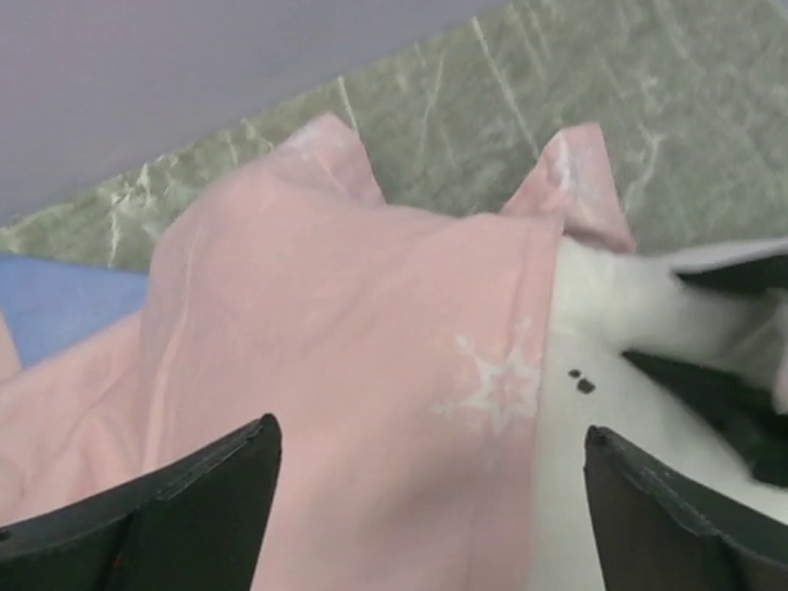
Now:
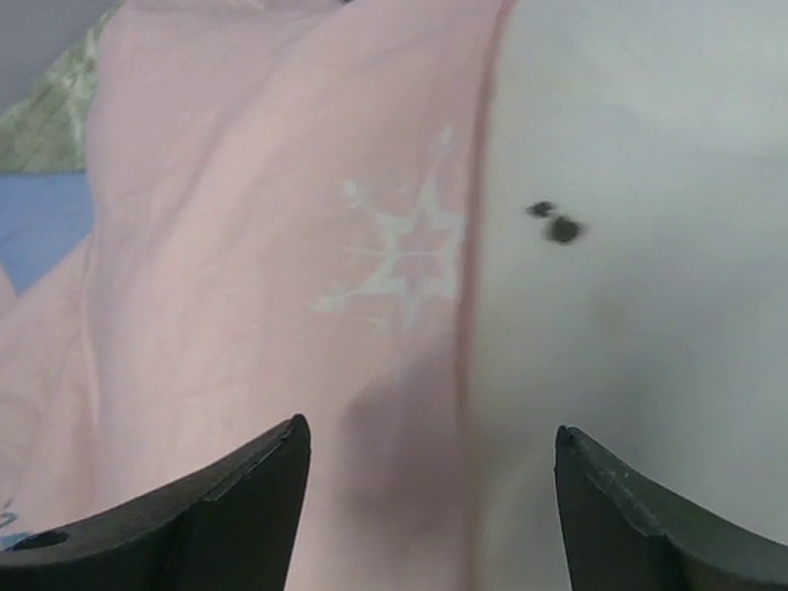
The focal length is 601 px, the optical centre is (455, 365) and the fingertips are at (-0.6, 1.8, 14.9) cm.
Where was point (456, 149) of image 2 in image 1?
[534, 332]
